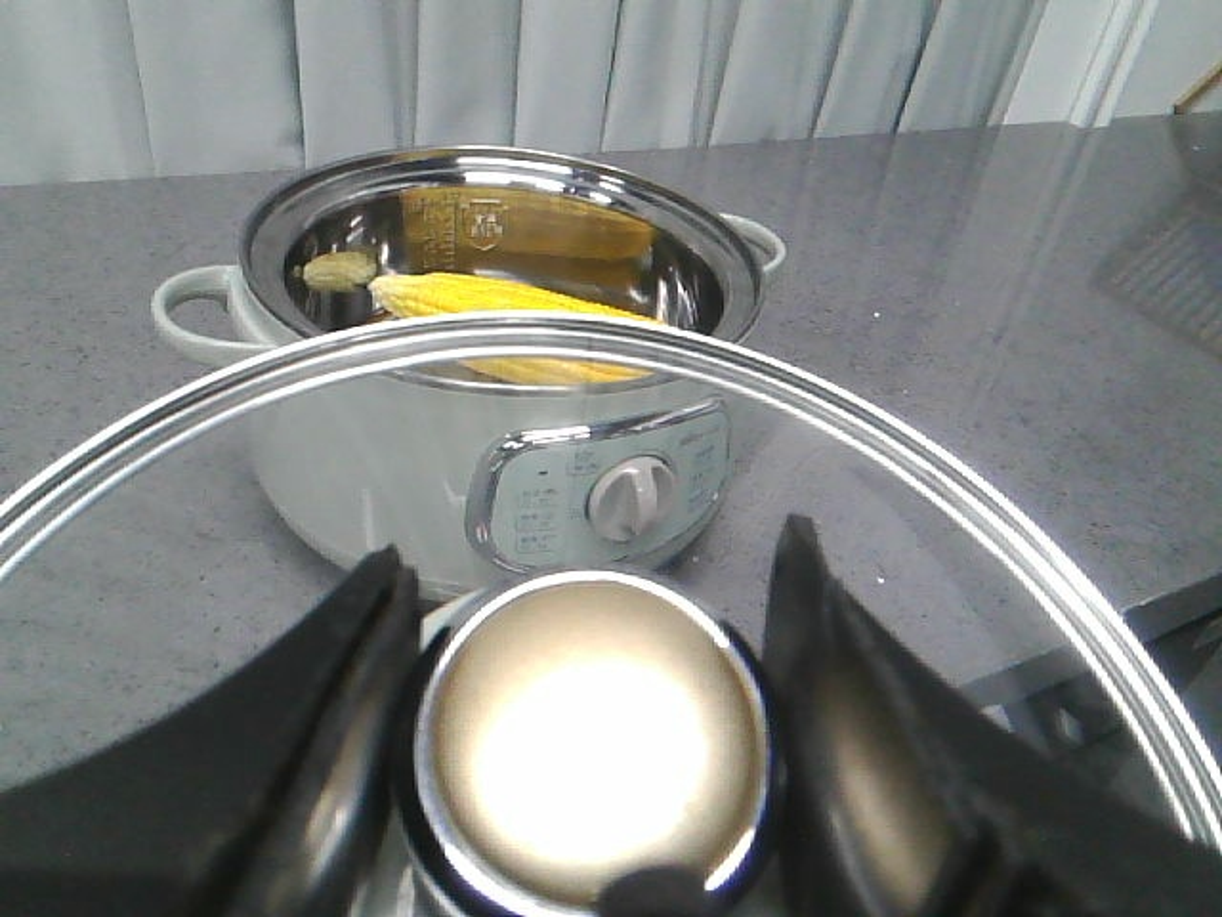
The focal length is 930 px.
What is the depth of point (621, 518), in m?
0.373
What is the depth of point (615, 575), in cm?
10.7
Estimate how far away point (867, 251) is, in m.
0.807
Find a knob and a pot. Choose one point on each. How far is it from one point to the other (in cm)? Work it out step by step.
Knob: pixel (634, 491), depth ~ 36.9 cm
Pot: pixel (527, 478), depth ~ 35.6 cm
Difference across the image ~ 4.1 cm
Depth difference = 36.9 - 35.6 = 1.3 cm
Straight-line distance = sqrt(difference across the image**2 + depth difference**2) = sqrt(4.1**2 + 1.3**2) = 4.3 cm
